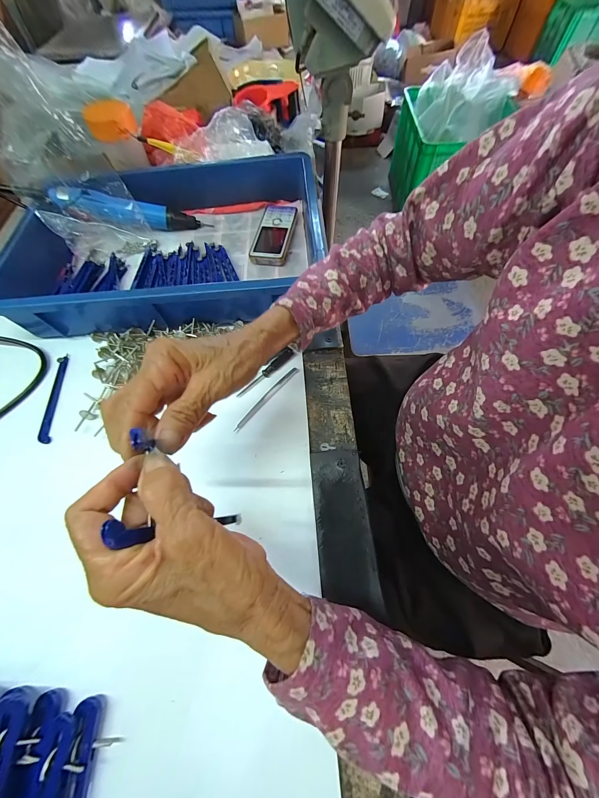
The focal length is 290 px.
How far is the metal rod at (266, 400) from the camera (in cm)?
35.0
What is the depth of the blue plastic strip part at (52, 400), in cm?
36.1
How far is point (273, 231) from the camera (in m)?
0.450
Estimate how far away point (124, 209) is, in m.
0.446
